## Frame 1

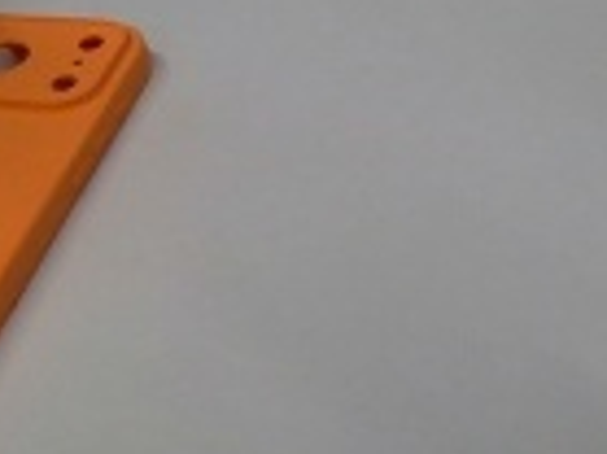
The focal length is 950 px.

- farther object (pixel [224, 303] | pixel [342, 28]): Pixel [342, 28].
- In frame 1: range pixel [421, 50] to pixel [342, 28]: 3 centimeters.
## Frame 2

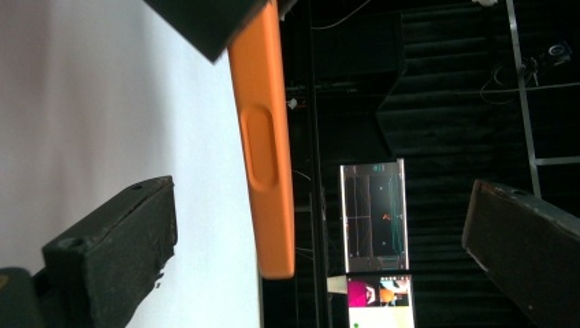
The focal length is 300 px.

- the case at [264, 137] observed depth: 9 centimeters.
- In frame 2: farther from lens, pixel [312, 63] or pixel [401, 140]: Pixel [401, 140].
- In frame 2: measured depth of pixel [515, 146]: 180 centimeters.
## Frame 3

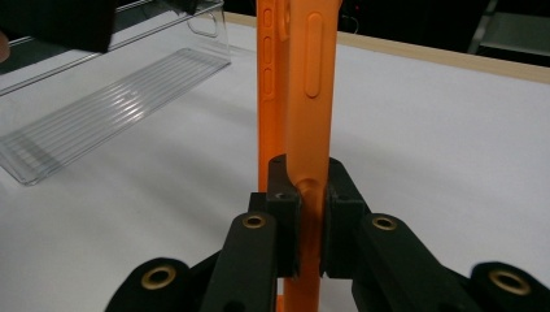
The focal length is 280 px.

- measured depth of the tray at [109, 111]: 29 centimeters.
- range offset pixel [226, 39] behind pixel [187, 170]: 12 centimeters.
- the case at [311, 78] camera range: 7 centimeters.
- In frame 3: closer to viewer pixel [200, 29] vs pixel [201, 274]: Pixel [201, 274].
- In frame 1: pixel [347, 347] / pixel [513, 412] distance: 4 centimeters.
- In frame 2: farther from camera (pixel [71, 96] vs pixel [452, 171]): Pixel [452, 171].
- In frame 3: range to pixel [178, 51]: 34 centimeters.
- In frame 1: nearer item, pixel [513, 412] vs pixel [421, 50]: Pixel [513, 412].
